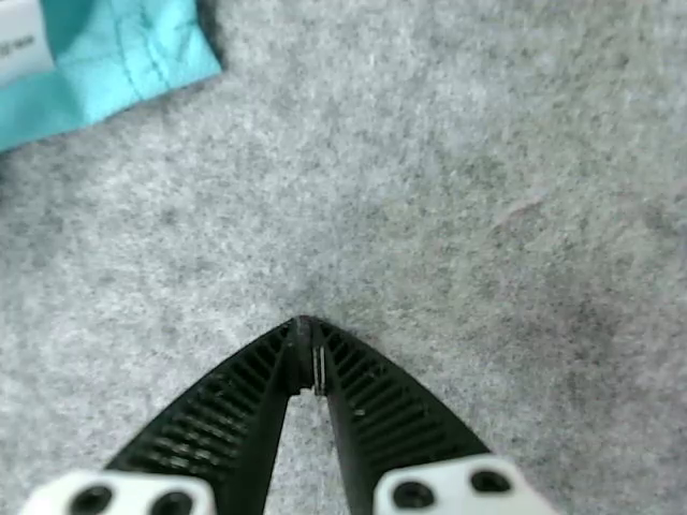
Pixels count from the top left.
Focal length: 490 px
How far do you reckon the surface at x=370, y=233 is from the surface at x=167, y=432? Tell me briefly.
Roughly 6.2 centimeters.

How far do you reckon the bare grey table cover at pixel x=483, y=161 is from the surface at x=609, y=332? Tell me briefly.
Roughly 5.4 centimeters.

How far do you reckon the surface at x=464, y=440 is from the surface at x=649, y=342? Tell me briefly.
Roughly 7.0 centimeters.

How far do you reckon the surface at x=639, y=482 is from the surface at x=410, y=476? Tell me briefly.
Roughly 9.7 centimeters.

